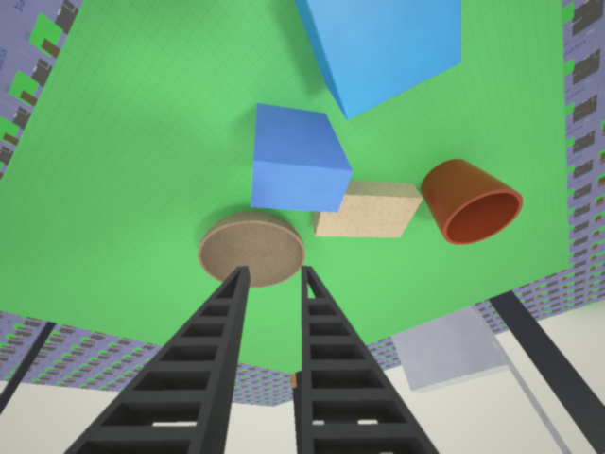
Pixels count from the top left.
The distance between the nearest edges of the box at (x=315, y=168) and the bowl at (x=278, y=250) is 2.8 in.
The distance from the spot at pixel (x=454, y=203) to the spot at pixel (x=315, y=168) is 7.0 in.
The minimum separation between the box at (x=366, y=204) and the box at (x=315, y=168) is 1.5 in.
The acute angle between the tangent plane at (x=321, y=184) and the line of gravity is 90°.
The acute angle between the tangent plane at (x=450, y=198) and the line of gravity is 6°.
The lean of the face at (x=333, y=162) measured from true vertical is 0°.
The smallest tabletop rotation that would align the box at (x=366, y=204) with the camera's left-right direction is 8°.
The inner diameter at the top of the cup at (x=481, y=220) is 2.9 in.
